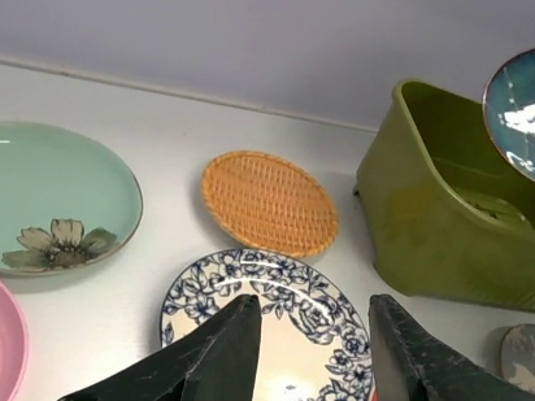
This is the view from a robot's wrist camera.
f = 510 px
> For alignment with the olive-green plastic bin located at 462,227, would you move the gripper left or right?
right
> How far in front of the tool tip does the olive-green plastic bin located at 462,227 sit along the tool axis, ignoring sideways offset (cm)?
27.2 centimeters
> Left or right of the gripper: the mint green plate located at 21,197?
left
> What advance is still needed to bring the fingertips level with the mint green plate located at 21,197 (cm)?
25.4 centimeters
